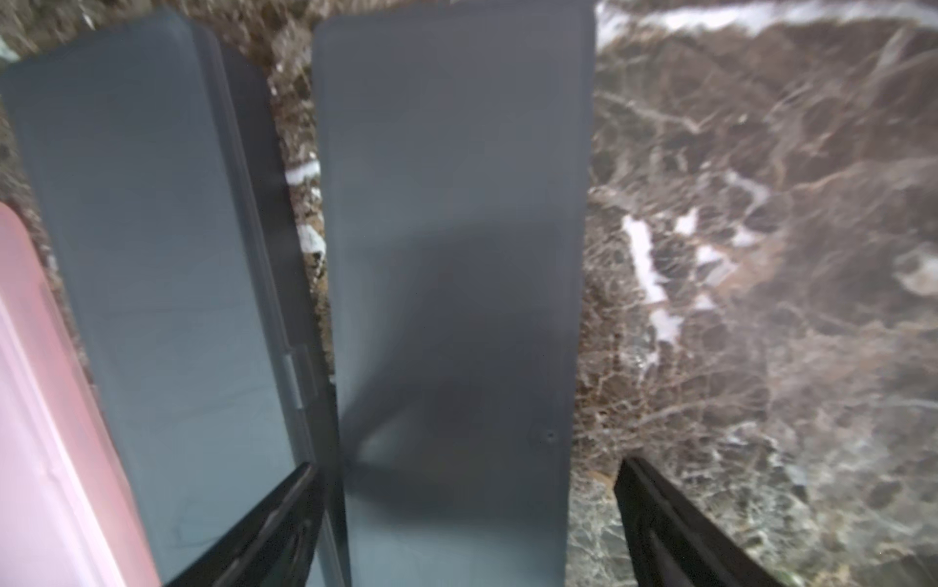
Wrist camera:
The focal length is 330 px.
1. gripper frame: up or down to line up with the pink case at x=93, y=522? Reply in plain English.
For pointing at the pink case at x=93, y=522, the required vertical shift in the end effector's frame is down.
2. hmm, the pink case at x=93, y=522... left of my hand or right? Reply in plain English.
To grasp the pink case at x=93, y=522, the jaws have to slide left.
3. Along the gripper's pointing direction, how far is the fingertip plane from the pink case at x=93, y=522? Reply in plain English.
Ignoring sideways offset, the pink case at x=93, y=522 is ahead of the fingertips along the approach axis by 2 centimetres.
